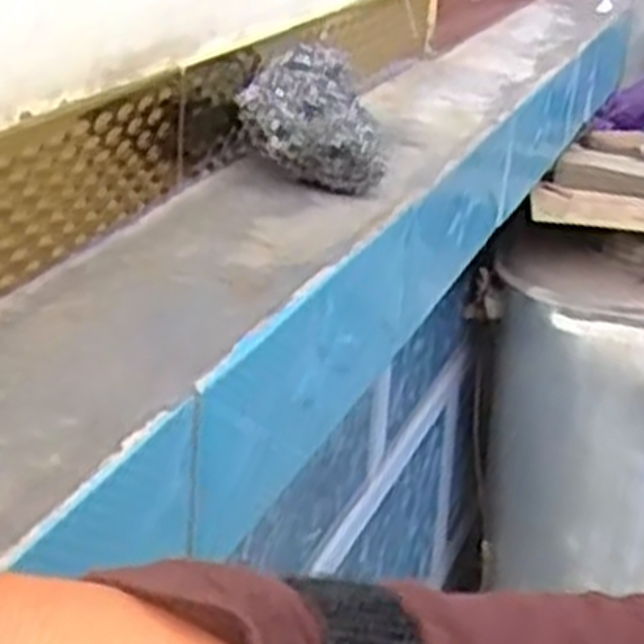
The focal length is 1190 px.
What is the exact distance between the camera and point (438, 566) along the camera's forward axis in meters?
1.034

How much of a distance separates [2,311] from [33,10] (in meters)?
0.099

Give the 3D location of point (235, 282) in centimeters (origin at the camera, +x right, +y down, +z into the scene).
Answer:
(-3.0, -1.4, 41.2)

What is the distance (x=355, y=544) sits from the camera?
0.847 meters

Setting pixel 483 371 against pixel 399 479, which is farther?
pixel 483 371

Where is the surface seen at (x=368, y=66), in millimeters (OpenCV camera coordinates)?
(29, -162, 748)

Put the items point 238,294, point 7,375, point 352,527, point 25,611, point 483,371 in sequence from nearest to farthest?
1. point 25,611
2. point 7,375
3. point 238,294
4. point 352,527
5. point 483,371

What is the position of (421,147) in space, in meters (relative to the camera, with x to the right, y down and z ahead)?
(0.049, -0.087, 0.590)

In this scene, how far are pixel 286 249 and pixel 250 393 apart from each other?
3.36 inches

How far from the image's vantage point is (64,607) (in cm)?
20.5

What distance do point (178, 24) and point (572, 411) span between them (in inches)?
21.21

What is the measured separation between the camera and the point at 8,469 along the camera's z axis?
0.967 ft

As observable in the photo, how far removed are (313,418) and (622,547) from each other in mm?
579

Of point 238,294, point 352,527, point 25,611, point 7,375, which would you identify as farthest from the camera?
point 352,527

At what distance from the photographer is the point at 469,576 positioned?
1.116m

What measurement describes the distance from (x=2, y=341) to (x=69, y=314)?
28 mm

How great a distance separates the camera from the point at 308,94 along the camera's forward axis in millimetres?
502

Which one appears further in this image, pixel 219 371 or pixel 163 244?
pixel 163 244

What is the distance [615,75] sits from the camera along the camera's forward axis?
1.093m

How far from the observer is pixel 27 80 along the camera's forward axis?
15.08 inches

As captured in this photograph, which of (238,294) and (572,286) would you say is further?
(572,286)

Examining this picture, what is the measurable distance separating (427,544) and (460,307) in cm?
19.9

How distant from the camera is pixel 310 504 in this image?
701 millimetres
